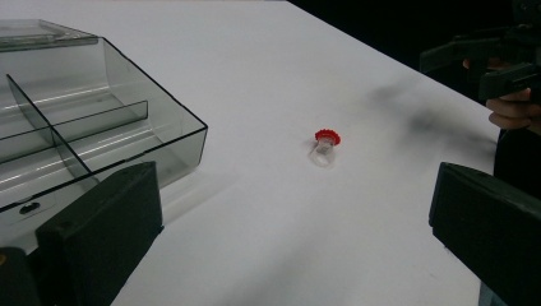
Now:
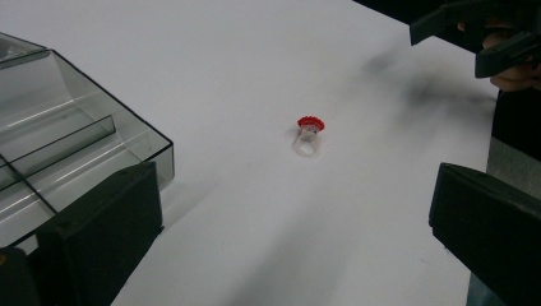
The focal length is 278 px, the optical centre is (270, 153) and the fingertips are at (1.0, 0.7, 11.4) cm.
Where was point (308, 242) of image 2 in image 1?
[321, 245]
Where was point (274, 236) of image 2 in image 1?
[289, 235]
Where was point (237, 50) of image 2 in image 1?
[262, 67]
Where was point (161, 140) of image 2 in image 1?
[195, 123]
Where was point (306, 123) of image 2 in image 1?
[323, 136]
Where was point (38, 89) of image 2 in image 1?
[79, 74]
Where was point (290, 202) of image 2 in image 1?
[305, 204]
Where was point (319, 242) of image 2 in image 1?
[332, 246]
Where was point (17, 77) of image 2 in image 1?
[66, 57]
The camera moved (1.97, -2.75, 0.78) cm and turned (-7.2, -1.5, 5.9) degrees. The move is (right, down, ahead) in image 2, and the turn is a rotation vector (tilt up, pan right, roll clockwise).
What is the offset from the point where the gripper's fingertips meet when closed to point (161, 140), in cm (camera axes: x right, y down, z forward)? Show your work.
Same point in image 1: (195, 123)
Lens distortion: small
With the camera's turn undone = (195, 123) rotated by (7.2, 1.5, -5.9) degrees = (197, 95)
Disparity in y = 95 - 140 = -45 px
Pixels from centre = 95 - 153 = -58 px
Depth = (focal length × move down - pixels from centre × move ahead) / disparity = (278 × (-2.75) - (-58) × 0.78) / (-45) = (-764.5 - (-45.24)) / (-45) = -719.26 / (-45) = 16.0 cm
Right of the camera = (x - centre x) × depth / focal length = (161 - 270) × 16.0 / 278 = -6.3 cm
Down from the camera = (y - centre y) × depth / focal length = (140 - 153) × 16.0 / 278 = -0.7 cm
From the fingertips = (right, down, depth) - fingertips = (-6.3, -0.7, 16.0) - (1.0, 0.7, 11.4) = (-7.3, -1.4, 4.6) cm
If I closed now, would that point be between the fingertips? no
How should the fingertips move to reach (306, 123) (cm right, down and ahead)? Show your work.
Same point in image 1: (323, 136)
Lens distortion: small
With the camera's turn undone = (323, 136) rotated by (7.2, 1.5, -5.9) degrees = (328, 94)
Disparity in y = 94 - 123 = -29 px
Pixels from centre = 94 - 153 = -59 px
Depth = (focal length × move down - pixels from centre × move ahead) / disparity = (278 × (-2.75) - (-59) × 0.78) / (-29) = (-764.5 - (-46.02)) / (-29) = -718.48 / (-29) = 24.8 cm
Right of the camera = (x - centre x) × depth / focal length = (306 - 270) × 24.8 / 278 = 3.2 cm
Down from the camera = (y - centre y) × depth / focal length = (123 - 153) × 24.8 / 278 = -2.7 cm
From the fingertips = (right, down, depth) - fingertips = (3.2, -2.7, 24.8) - (1.0, 0.7, 11.4) = (2.2, -3.4, 13.4) cm
If I closed now, would that point be between the fingertips? no
